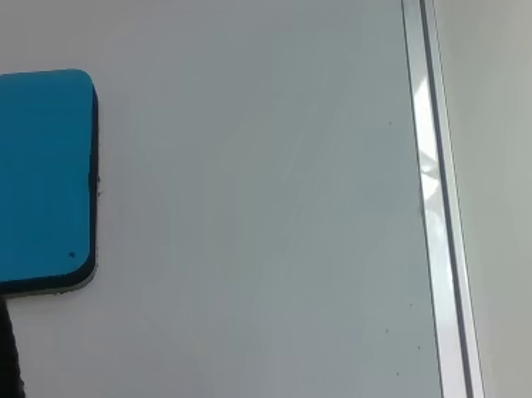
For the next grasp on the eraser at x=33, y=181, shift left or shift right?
Left.
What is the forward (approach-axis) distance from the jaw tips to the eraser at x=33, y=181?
Approximately 0.301 meters.
